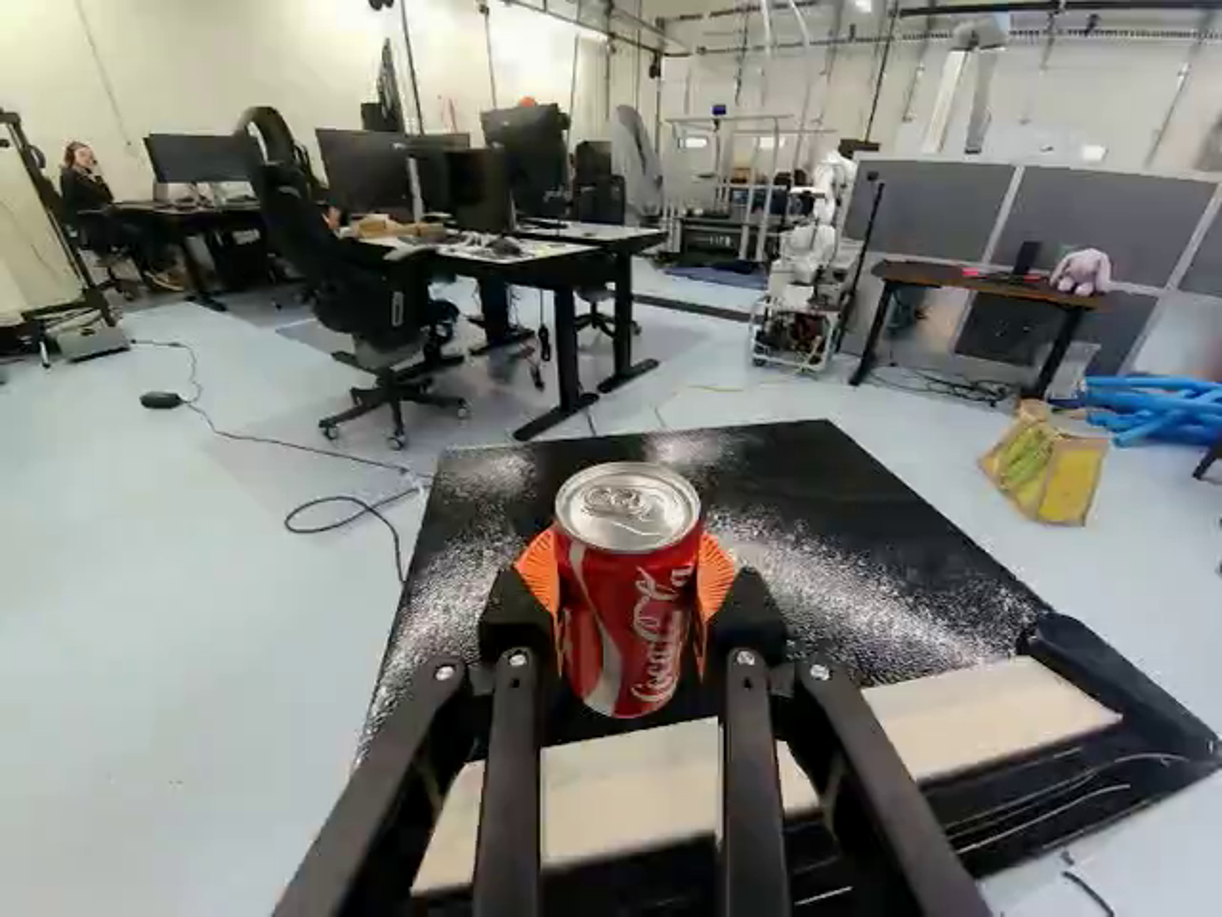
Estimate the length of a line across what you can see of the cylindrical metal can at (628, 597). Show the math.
Physical span ≈ 11.2 cm
Edge pixels: (628, 463), (628, 717)
Span in pixels = 717 − 463 = 254 px
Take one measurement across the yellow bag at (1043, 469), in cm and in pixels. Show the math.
Physical span ≈ 33.3 cm
Edge pixels: (1021, 509), (1064, 431)
Span in pixels = √((1064 − 1021)² + (509 − 431)²) = 89 px
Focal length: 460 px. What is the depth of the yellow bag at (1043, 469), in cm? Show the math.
Distance from the camera = focal length × physical span / span in pixels = 460 × 33.3 / 89 = 172.1 cm
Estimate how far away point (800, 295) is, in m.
2.71
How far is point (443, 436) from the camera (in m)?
2.12
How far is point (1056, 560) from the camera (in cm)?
155.8
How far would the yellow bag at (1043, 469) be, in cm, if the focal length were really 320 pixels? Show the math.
Distance from the camera = focal length × physical span / span in pixels = 320 × 33.3 / 89 = 119.7 cm
